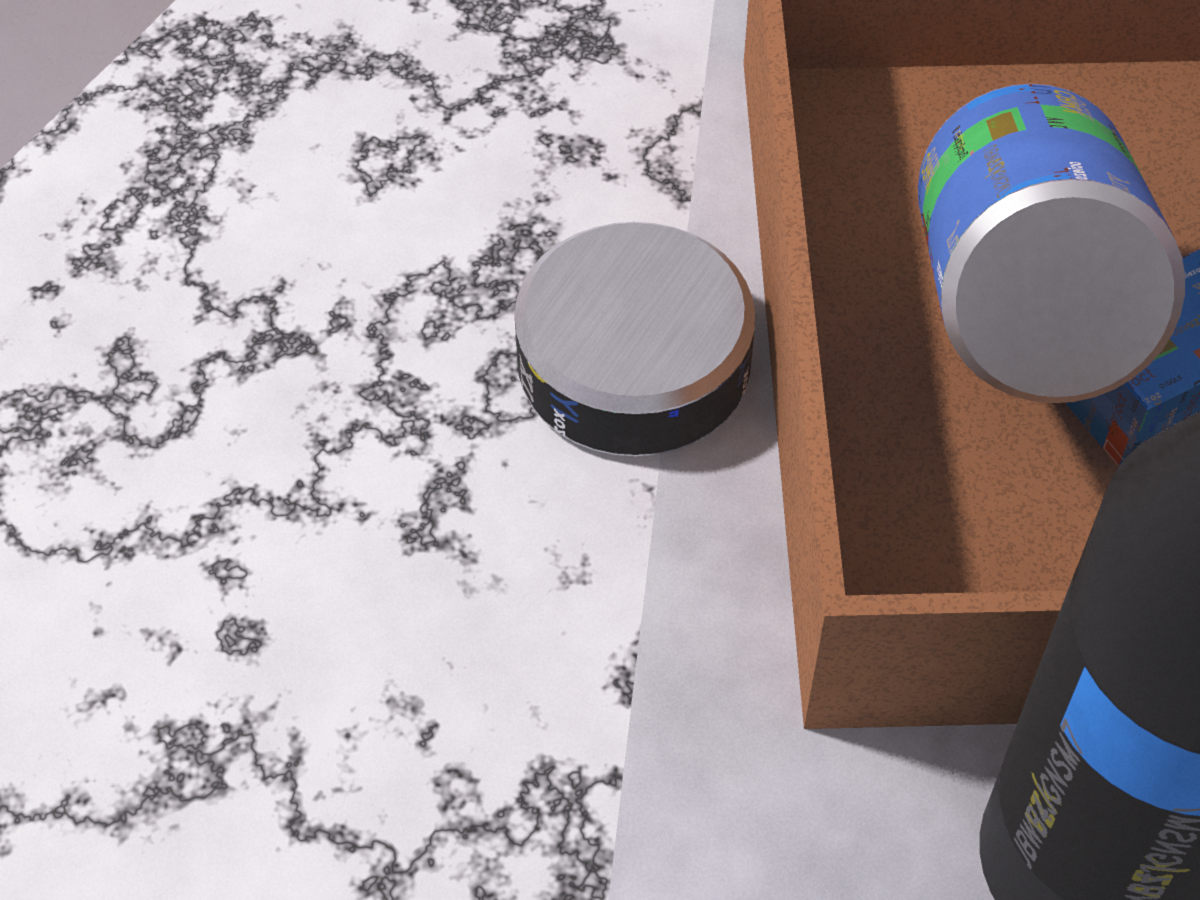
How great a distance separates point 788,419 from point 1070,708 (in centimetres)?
18.9

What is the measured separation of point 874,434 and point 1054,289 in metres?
0.117

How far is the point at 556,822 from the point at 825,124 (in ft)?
1.027

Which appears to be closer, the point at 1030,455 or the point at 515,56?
the point at 1030,455

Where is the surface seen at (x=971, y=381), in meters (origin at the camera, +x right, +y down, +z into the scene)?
(0.134, -0.025, 0.730)

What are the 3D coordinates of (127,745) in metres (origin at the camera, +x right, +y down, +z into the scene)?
(-0.153, 0.096, 0.653)

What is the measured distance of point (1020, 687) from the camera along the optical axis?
0.635m

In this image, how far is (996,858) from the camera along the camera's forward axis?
0.610 meters

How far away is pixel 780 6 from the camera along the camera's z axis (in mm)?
735

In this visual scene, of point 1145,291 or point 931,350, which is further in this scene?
point 931,350

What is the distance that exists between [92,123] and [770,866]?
406 millimetres

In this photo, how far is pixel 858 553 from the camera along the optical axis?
689 millimetres

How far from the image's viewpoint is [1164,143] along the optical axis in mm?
794

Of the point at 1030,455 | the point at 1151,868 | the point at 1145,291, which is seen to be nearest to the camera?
the point at 1151,868

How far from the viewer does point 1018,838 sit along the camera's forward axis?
58.5cm

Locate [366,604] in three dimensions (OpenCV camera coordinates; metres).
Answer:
(-0.079, 0.052, 0.682)

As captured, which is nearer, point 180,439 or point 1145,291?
point 1145,291

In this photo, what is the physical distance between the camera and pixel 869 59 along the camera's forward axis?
2.669 ft

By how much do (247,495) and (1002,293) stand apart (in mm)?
270

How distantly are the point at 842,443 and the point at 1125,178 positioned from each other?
146 millimetres

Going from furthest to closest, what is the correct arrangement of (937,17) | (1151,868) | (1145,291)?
(937,17) → (1145,291) → (1151,868)

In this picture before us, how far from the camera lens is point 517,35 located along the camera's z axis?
2.732ft

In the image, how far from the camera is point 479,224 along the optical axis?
776mm
